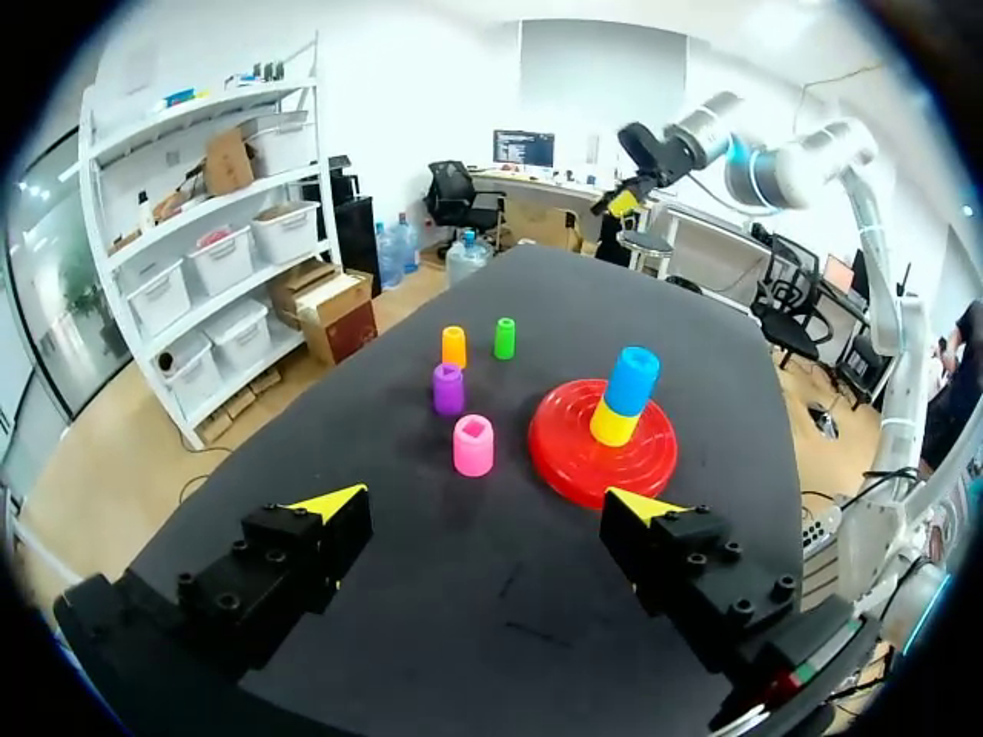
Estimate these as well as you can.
What width must the gripper clear to close on the pink cylinder at (472, 430)? In inches, please. -> About 1.5 inches
Determine the distance from the pink cylinder at (472, 430) to the purple cylinder at (449, 376). In inches, please. -> About 3.0 inches
Give me the depth of the pink cylinder at (472, 430). In inches, please. -> About 12.1 inches
